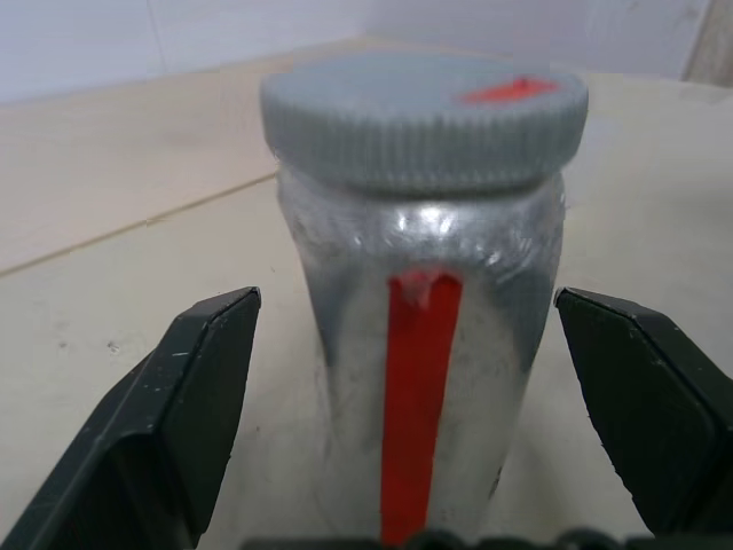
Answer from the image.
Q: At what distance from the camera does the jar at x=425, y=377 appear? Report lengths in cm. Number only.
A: 6.7
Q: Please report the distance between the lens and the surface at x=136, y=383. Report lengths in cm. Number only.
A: 6.3
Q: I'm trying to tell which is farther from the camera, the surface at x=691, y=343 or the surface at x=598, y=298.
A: surface at x=598, y=298
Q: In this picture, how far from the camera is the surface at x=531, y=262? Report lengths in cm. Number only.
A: 6.0
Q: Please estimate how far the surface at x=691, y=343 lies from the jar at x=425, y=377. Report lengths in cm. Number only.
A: 4.2
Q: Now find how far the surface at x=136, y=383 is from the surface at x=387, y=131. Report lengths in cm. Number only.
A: 4.8
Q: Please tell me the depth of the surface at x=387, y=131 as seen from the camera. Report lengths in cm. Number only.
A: 5.1
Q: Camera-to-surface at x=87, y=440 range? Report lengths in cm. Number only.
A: 5.7
